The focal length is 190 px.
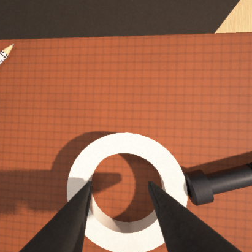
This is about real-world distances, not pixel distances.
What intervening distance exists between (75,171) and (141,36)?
0.161m

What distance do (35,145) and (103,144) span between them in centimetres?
8.7

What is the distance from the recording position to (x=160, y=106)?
207 mm

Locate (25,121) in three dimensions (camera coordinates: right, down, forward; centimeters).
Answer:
(-11.8, -0.6, 21.3)

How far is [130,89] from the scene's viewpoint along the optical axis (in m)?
0.210

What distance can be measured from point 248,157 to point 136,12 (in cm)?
68.7

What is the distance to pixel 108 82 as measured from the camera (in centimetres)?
21.1

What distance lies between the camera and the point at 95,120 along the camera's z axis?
209 mm

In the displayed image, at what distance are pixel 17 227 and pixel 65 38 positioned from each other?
224 mm

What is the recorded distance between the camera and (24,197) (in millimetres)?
207

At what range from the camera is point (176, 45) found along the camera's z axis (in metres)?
0.211

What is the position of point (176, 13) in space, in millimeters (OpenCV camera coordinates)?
(179, -408, 723)

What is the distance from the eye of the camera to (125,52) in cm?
21.2

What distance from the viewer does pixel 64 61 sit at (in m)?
0.215

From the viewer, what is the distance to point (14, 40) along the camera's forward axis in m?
0.219

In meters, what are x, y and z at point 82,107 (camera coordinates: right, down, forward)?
(-0.049, -0.021, 0.211)
